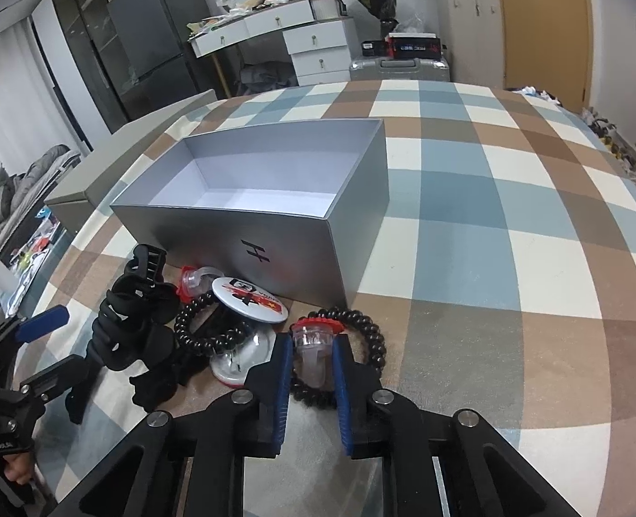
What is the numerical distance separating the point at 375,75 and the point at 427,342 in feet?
4.301

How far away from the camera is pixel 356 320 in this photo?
0.132 m

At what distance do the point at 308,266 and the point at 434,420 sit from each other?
82 mm

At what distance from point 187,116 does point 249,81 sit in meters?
1.463

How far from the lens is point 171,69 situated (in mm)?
1386

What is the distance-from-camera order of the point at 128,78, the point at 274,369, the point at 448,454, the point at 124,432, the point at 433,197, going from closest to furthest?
the point at 448,454 → the point at 274,369 → the point at 124,432 → the point at 433,197 → the point at 128,78

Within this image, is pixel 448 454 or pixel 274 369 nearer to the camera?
pixel 448 454

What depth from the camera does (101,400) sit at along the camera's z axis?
130 mm

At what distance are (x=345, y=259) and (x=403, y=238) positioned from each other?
62mm

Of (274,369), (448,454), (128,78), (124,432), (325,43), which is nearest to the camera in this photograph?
(448,454)

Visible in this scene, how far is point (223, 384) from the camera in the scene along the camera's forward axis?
0.129 metres

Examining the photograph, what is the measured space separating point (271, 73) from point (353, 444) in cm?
202.1

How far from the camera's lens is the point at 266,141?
0.197 metres

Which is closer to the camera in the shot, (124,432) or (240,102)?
(124,432)

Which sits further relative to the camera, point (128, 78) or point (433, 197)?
point (128, 78)

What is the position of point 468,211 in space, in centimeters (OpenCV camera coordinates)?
(10.5, -3.4, 17.3)

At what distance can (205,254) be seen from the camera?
6.24 inches

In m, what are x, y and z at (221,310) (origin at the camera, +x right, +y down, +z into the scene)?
(-0.051, 0.027, 0.139)

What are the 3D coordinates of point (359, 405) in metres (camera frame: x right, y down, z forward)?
(0.012, 0.043, 0.074)

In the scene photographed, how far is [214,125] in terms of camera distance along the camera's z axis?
0.421 m

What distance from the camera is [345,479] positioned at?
0.089m

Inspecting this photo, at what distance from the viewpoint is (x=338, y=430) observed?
0.105 meters

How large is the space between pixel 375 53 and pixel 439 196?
131.0 centimetres
